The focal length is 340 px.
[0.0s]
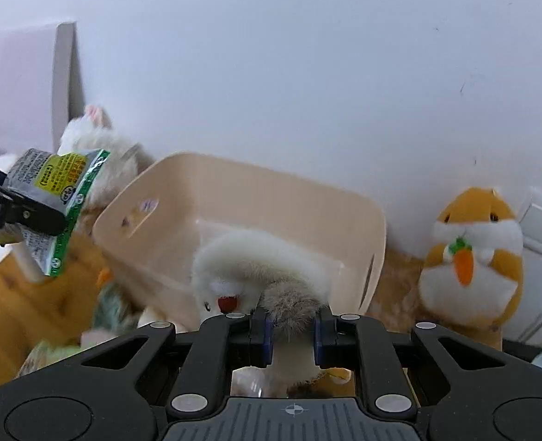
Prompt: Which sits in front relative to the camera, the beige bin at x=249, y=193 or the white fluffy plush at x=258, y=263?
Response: the white fluffy plush

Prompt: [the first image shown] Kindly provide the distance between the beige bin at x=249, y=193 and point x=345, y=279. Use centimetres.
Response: 17.2 centimeters

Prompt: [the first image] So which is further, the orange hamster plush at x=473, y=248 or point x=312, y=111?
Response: point x=312, y=111

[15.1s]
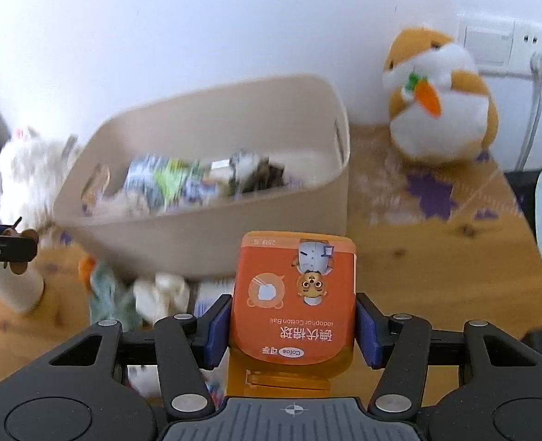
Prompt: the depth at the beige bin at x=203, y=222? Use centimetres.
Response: 27.1 centimeters

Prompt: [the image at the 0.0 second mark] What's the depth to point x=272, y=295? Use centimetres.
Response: 12.4 centimeters

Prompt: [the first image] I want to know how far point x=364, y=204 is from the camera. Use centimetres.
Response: 40.8 centimeters

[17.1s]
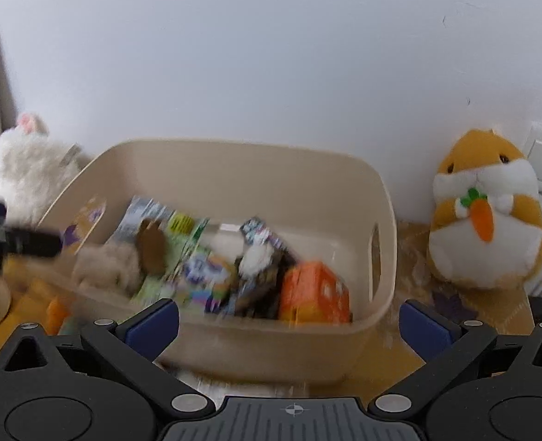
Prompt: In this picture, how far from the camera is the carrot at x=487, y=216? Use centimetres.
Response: 28.8 centimeters

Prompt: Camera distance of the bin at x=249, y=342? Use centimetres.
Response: 21.0 centimeters

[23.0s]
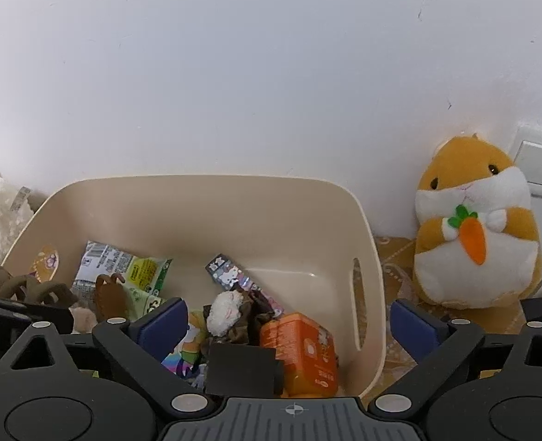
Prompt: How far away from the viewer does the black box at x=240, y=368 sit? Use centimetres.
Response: 18.7 centimeters

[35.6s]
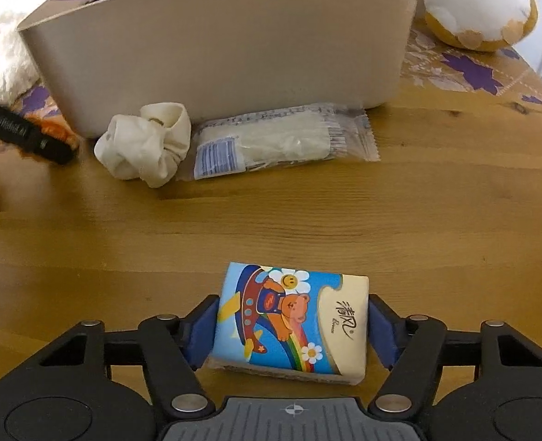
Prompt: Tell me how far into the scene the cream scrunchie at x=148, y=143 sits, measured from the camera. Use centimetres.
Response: 18.6 centimeters

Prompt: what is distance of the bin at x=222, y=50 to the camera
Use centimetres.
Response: 18.8 centimeters

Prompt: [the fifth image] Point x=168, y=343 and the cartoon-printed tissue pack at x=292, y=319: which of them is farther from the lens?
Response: the cartoon-printed tissue pack at x=292, y=319

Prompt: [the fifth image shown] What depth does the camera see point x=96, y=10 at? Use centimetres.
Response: 15.3 centimeters

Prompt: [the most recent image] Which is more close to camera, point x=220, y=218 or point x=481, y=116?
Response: point x=220, y=218

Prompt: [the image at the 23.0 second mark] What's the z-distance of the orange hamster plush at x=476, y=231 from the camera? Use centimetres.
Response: 26.6 centimeters

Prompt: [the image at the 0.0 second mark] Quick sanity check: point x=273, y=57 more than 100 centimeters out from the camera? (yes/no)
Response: no

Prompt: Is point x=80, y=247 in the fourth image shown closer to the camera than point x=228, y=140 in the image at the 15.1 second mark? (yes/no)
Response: yes

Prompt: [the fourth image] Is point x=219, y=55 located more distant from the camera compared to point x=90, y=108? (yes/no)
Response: no

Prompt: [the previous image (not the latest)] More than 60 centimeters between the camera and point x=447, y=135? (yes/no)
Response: no

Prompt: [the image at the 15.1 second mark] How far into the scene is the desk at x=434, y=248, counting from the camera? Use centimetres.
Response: 32.9 centimeters

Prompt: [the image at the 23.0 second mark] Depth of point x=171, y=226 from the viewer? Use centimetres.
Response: 34.3 centimeters

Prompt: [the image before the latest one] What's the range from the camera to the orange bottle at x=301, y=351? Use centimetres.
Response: 22.0 centimeters

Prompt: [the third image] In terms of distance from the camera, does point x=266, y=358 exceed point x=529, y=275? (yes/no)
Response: no

